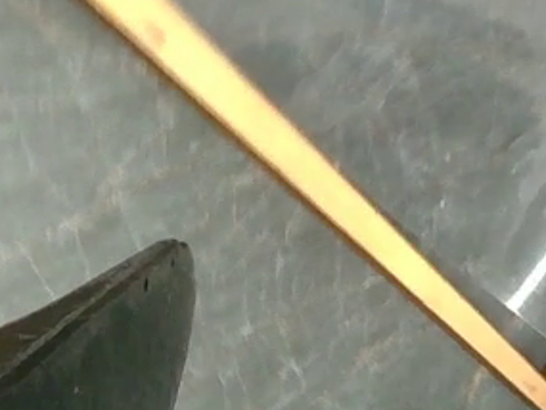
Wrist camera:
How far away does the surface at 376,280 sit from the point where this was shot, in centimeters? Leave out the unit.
39.4
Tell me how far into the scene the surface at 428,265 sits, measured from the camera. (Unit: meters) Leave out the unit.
0.378
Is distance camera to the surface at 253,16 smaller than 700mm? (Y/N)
Y
